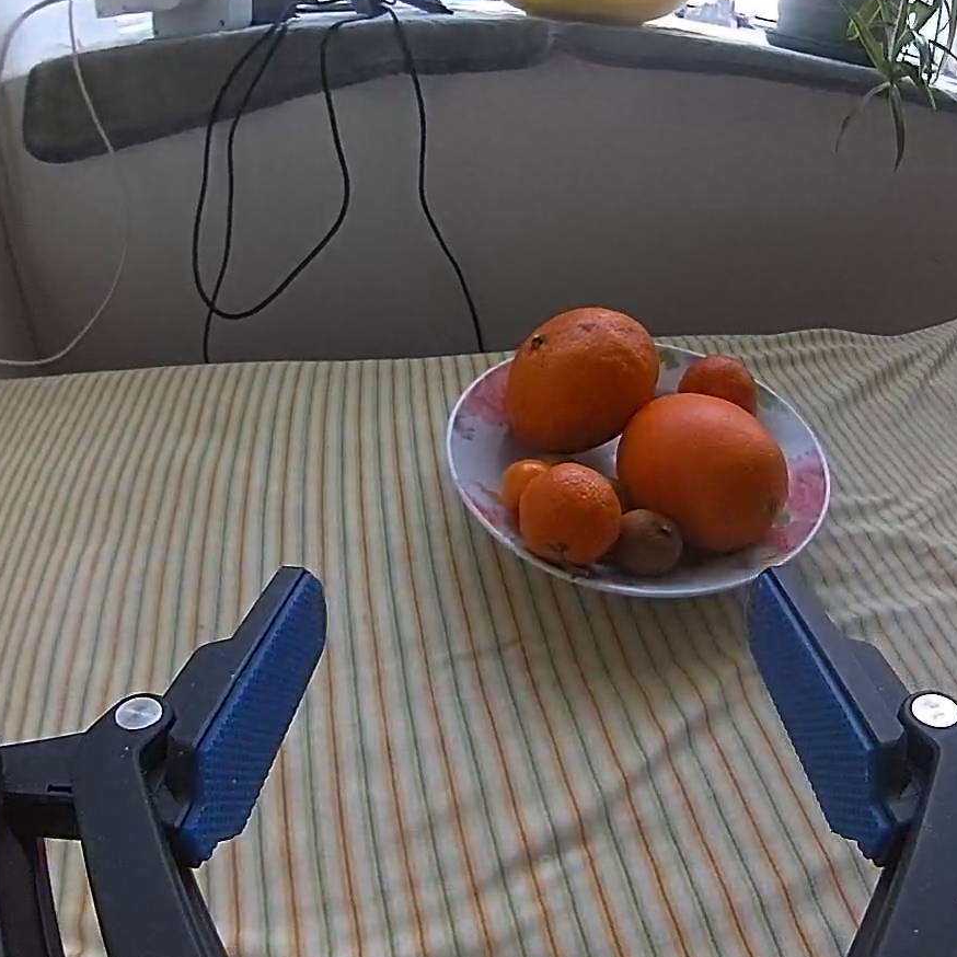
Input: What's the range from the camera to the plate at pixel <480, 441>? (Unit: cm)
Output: Roughly 31cm.
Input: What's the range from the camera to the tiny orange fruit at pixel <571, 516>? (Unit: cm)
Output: Roughly 23cm.
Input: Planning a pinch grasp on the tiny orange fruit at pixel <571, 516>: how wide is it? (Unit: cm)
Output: 4cm or so.
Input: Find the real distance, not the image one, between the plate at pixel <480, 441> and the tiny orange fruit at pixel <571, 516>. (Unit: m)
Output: About 0.09m apart.
